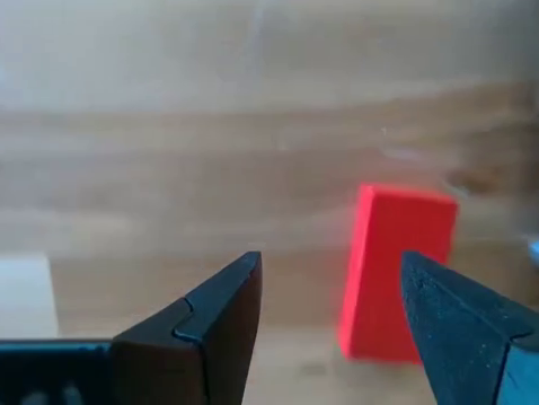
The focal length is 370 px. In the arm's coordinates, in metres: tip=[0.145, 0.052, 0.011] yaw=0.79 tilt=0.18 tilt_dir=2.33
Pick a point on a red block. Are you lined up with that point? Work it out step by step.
Red block: pixel (404, 217)
Spot straight below the gripper: (328, 235)
Gap right in the picture: about 0.025 m
Gap up in the picture: about 0.010 m
Picture right, in the arm's axes = (cos(yaw), sin(yaw)) = (cos(0.79), sin(0.79)) = (0.704, 0.710)
Picture up, in the arm's axes = (-sin(yaw), cos(yaw)) = (-0.710, 0.704)
Move = gap right * picture right + gap up * picture up = 0.025 * (0.704, 0.710) + 0.010 * (-0.710, 0.704) = (0.011, 0.025) m
Goal = tip + move = (0.145, 0.052) + (0.011, 0.025) = (0.156, 0.077) m
Length of the move = sqrt(0.011^2 + 0.025^2) = 0.027 m
Lined up (within 0.02 m)? 0.027 >= 0.02, so no
